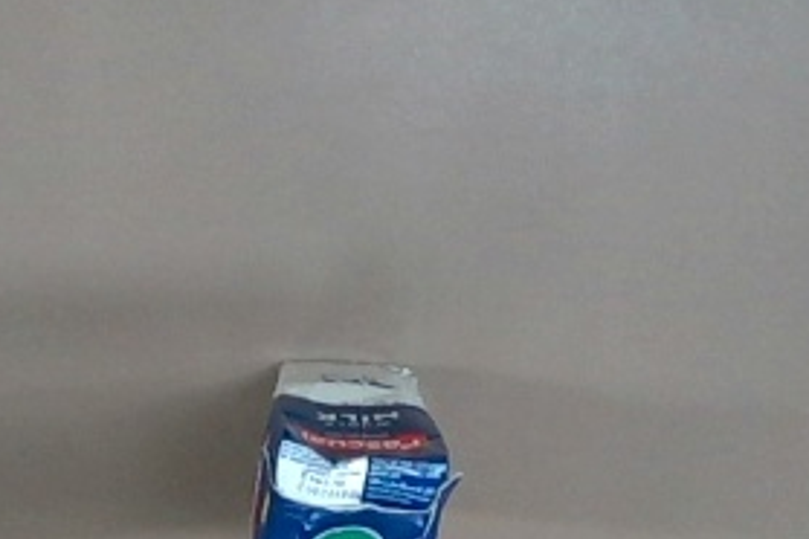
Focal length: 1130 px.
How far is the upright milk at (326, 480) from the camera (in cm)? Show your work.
True size ≈ 7.3 cm
Edge pixels: (260, 467), (445, 504)
Size in the image = √((445 − 260)² + (504 − 467)²) = 189 px
Depth = focal length × true size / size in the image = 1130 × 7.3 / 189 = 43.6 cm
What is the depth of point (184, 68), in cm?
60.1
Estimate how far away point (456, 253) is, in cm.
61.2
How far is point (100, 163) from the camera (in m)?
0.610
